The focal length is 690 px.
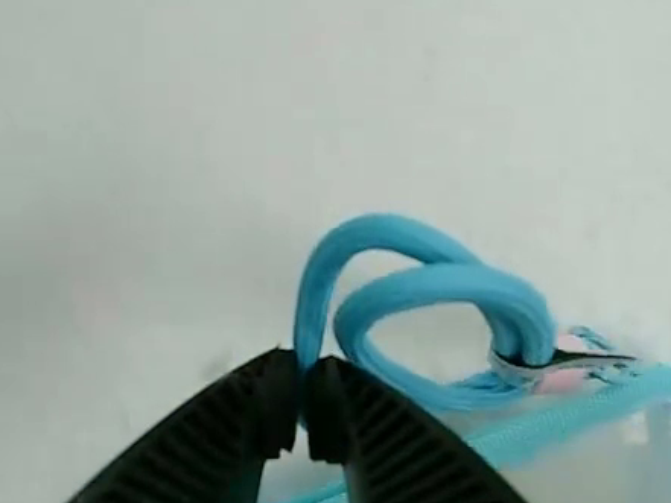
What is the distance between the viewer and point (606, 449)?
23.1cm

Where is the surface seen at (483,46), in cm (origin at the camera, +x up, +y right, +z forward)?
(7.3, 5.3, 24.8)

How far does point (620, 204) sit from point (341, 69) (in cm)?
10.9

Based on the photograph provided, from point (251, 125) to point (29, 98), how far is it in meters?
0.077

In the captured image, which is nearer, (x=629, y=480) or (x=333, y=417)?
(x=333, y=417)

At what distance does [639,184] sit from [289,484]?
160mm

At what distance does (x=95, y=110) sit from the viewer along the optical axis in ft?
0.794

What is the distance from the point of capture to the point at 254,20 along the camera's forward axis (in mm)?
247

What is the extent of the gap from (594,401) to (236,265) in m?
0.130

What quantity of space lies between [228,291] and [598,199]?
0.437ft

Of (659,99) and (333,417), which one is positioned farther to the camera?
(659,99)

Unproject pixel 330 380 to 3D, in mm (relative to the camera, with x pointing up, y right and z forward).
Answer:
(-24, -1, 126)

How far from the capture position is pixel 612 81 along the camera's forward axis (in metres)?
0.248

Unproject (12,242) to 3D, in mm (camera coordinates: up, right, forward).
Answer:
(3, -110, 236)

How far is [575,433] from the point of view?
0.231 m

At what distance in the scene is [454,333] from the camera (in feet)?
0.775

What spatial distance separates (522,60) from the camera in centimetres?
24.8

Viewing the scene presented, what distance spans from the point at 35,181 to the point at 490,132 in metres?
0.159

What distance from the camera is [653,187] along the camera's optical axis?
243 millimetres

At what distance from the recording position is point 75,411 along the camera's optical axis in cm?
23.0
